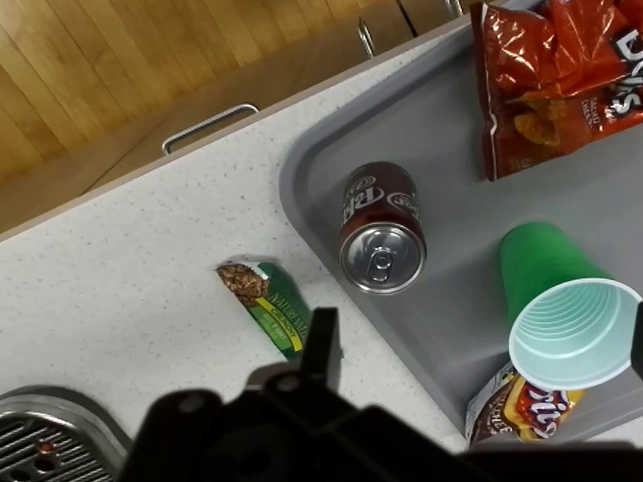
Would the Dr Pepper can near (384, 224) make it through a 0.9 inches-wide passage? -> nope
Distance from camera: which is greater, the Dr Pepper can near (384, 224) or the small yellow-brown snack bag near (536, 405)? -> the small yellow-brown snack bag
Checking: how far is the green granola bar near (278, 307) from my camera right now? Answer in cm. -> 46.1 centimetres
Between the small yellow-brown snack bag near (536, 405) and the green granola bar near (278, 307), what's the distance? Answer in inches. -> 10.3 inches
